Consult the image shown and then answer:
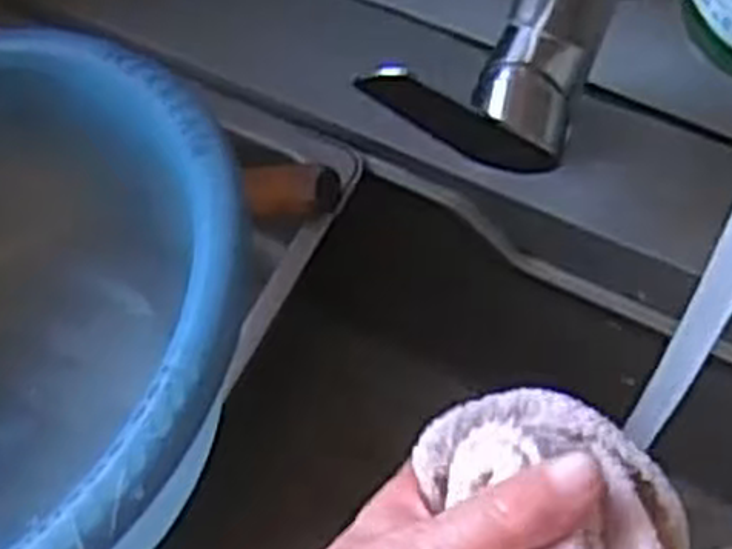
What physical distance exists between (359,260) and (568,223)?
7.47 inches

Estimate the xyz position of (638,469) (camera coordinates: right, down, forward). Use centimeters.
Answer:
(8.0, 5.8, 35.3)

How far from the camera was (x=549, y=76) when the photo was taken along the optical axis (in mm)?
492

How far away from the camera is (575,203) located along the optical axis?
1.933ft

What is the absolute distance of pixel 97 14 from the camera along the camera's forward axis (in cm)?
62.0

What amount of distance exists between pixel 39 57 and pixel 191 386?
20.7 cm

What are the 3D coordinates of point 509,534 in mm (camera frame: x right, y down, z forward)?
(39, 72, 322)

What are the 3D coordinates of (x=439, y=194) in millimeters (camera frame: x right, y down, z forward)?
(36, -40, 591)

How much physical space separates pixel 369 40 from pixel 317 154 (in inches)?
2.91

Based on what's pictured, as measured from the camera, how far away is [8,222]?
1.906 feet

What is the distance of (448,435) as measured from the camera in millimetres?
363

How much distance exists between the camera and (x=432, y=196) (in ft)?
1.941

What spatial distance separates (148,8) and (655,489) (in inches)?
15.75

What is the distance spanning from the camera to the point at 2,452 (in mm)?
540

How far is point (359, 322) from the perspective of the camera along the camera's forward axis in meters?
0.753

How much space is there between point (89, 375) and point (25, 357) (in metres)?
0.038

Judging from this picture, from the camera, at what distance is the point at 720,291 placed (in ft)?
1.009
